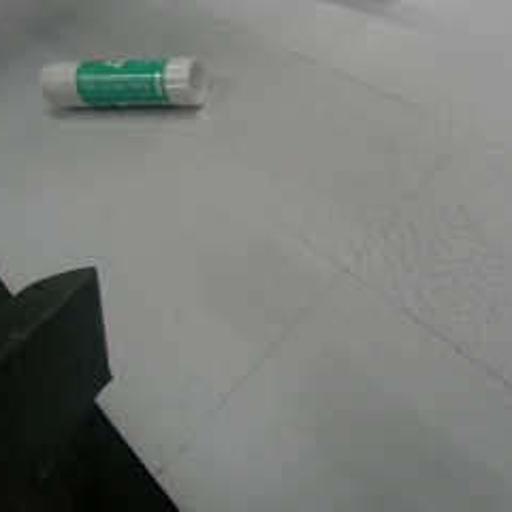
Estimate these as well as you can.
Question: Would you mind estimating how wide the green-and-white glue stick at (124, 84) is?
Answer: About 1.0 inches.

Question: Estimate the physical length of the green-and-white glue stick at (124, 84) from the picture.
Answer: About 3.9 inches.

